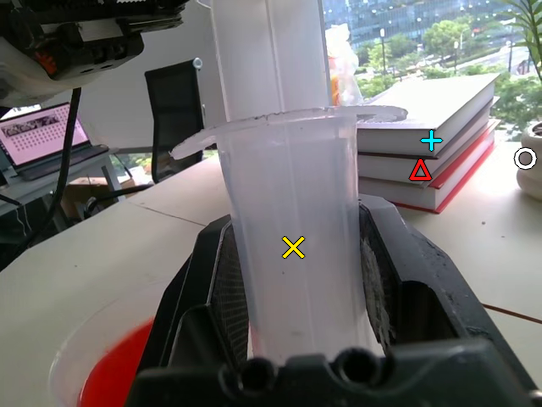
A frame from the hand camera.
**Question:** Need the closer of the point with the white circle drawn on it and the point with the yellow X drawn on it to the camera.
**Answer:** point with the yellow X drawn on it

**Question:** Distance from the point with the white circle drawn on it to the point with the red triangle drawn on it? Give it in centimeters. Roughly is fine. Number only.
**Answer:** 12

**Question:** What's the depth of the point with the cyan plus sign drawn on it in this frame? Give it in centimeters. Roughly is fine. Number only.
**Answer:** 33

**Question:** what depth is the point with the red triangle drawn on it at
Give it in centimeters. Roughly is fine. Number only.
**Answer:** 35

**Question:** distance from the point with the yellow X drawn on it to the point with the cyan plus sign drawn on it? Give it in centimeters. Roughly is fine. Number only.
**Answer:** 30

